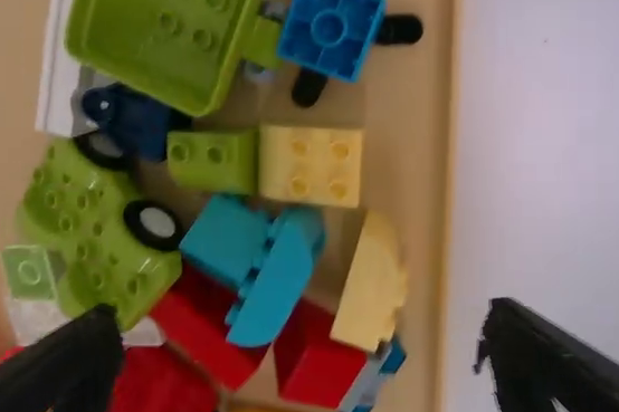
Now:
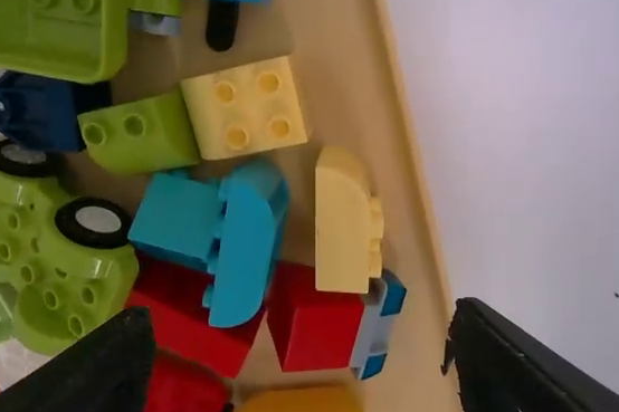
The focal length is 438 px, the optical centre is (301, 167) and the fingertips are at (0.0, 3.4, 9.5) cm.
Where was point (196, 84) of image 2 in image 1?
[275, 132]
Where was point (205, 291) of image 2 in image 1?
[230, 310]
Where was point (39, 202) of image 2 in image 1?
[110, 192]
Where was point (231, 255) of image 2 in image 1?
[265, 286]
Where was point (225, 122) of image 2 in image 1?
[292, 172]
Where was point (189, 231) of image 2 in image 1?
[232, 254]
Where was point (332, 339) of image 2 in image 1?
[330, 382]
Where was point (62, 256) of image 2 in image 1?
[117, 244]
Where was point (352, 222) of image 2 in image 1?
[379, 289]
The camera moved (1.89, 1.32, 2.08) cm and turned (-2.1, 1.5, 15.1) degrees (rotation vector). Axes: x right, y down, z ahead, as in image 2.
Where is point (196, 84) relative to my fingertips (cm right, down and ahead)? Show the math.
Match in image 1: (275, 132)
Lens distortion: small
With the camera's turn undone = (275, 132) rotated by (2.1, -1.5, -15.1) degrees = (253, 125)
Disparity in x = 253 - 196 = 57 px
Pixels from centre = 253 - 301 = -48 px
Depth = (focal length · move right - pixels from centre · move ahead) / disparity = (438 · 1.89 - (-48) · 2.08) / 57 = (827.82 - (-99.84)) / 57 = 927.66 / 57 = 16.3 cm
Right of the camera = (x - centre x) · depth / focal length = (196 - 301) · 16.3 / 438 = -3.9 cm
Down from the camera = (y - centre y) · depth / focal length = (84 - 167) · 16.3 / 438 = -3.1 cm
From the fingertips = (right, down, depth) - fingertips = (-3.9, -3.1, 16.3) - (0.0, 3.4, 9.5) = (-3.9, -6.5, 6.8) cm
Between the fingers? no
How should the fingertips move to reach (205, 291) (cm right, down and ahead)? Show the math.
Match in image 1: (230, 310)
Lens distortion: small
With the camera's turn undone = (230, 310) rotated by (2.1, -1.5, -15.1) degrees = (257, 308)
Disparity in x = 257 - 205 = 52 px
Pixels from centre = 257 - 301 = -44 px
Depth = (focal length · move right - pixels from centre · move ahead) / disparity = (438 · 1.89 - (-44) · 2.08) / 52 = (827.82 - (-91.52)) / 52 = 919.34 / 52 = 17.7 cm
Right of the camera = (x - centre x) · depth / focal length = (205 - 301) · 17.7 / 438 = -3.9 cm
Down from the camera = (y - centre y) · depth / focal length = (291 - 167) · 17.7 / 438 = 5.0 cm
From the fingertips = (right, down, depth) - fingertips = (-3.9, 5.0, 17.7) - (0.0, 3.4, 9.5) = (-3.9, 1.6, 8.2) cm
Between the fingers? no
